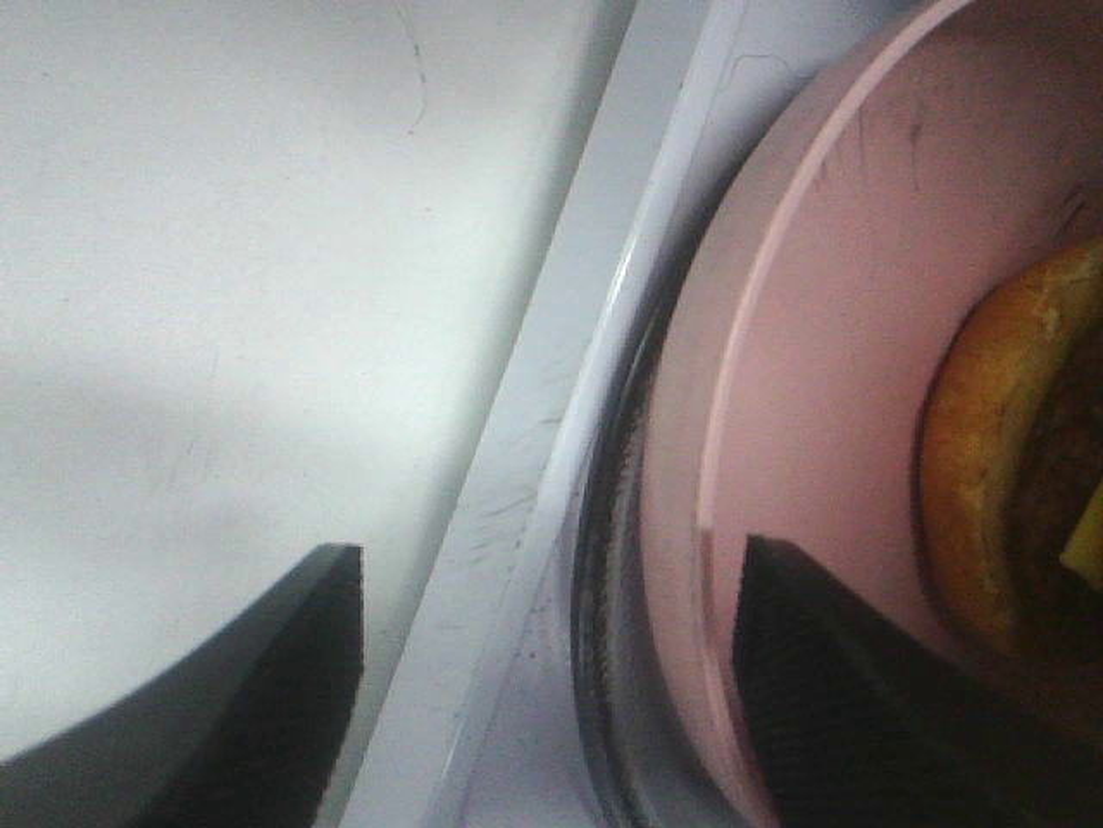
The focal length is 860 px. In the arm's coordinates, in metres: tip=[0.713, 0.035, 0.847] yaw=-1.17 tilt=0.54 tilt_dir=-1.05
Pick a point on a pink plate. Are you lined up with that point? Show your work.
Pink plate: at (933, 164)
Spot straight below the gripper: (337, 414)
Offset right in the image ~ 0.131 m
Offset up in the image ~ 0.054 m
Image right, in the arm's axes = (cos(yaw), sin(yaw)) = (cos(-1.17), sin(-1.17)) = (0.390, -0.921)
Image up, in the arm's axes = (-sin(yaw), cos(yaw)) = (0.921, 0.390)
Move = offset right * image right + offset up * image up = 0.131 * (0.390, -0.921) + 0.054 * (0.921, 0.390) = (0.101, -0.100) m
Target = tip + move = (0.713, 0.035) + (0.101, -0.100) = (0.814, -0.065) m
Distance to move = sqrt(0.101**2 + (-0.100)**2) = 0.142 m
Lined up (within 0.02 m)? 0.142 >= 0.02, so no
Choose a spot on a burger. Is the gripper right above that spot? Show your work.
Burger: at (1012, 418)
Spot straight below the gripper: (337, 414)
Offset right in the image ~ 0.134 m
Offset up in the image ~ -0.001 m
Image right, in the arm's axes = (cos(yaw), sin(yaw)) = (cos(-1.17), sin(-1.17)) = (0.390, -0.921)
Image up, in the arm's axes = (-sin(yaw), cos(yaw)) = (0.921, 0.390)
Move = offset right * image right + offset up * image up = 0.134 * (0.390, -0.921) + (-0.001) * (0.921, 0.390) = (0.051, -0.124) m
Target = tip + move = (0.713, 0.035) + (0.051, -0.124) = (0.764, -0.089) m
Distance to move = sqrt(0.051**2 + (-0.124)**2) = 0.134 m
Lined up (within 0.02 m)? 0.134 >= 0.02, so no
